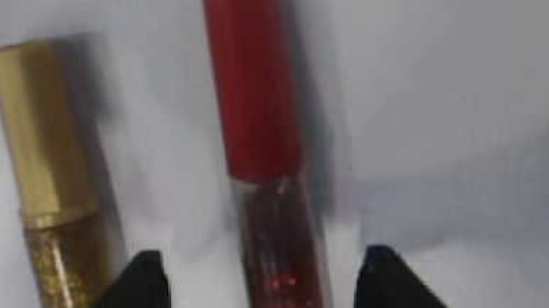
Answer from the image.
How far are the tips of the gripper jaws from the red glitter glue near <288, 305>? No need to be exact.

0.01 m

